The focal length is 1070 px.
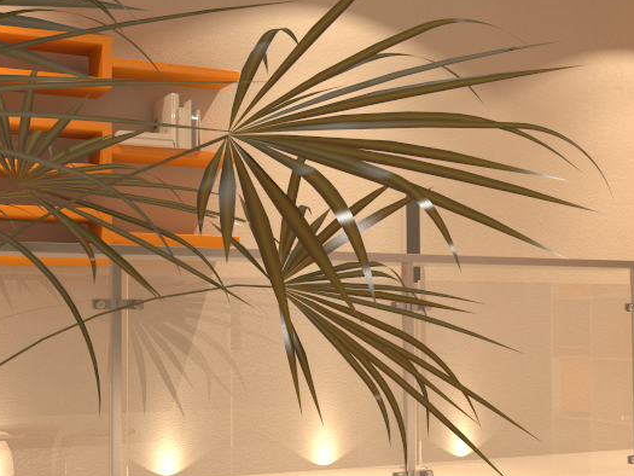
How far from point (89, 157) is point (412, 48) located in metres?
1.75

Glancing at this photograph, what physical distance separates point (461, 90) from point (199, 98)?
1.42m

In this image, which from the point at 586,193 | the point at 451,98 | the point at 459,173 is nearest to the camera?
the point at 459,173

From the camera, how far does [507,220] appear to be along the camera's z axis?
553 cm

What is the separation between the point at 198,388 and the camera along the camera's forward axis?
317cm

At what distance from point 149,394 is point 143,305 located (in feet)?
0.86

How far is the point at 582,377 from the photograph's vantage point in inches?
151

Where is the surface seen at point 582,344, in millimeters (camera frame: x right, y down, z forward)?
(949, 384, 3852)

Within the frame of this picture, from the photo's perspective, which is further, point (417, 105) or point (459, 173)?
point (417, 105)

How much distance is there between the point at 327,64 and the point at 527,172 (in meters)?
3.51

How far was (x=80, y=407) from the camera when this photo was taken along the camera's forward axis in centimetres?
300

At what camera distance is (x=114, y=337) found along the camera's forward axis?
3085 mm

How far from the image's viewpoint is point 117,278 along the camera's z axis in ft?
10.2

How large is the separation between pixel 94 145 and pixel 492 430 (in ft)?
5.42

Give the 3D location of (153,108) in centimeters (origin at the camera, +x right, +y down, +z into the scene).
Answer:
(-71, -56, 467)

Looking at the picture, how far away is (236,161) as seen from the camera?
1.82 metres

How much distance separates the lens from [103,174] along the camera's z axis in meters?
2.94

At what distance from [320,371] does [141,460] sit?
2.09 feet

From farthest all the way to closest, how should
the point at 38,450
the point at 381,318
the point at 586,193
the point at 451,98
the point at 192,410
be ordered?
the point at 586,193, the point at 451,98, the point at 381,318, the point at 192,410, the point at 38,450

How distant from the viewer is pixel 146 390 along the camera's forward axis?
10.1ft

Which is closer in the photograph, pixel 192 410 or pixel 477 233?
pixel 192 410

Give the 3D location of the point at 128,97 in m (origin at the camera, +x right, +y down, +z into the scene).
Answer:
(-0.82, -0.61, 4.64)

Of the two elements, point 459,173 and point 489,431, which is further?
point 489,431
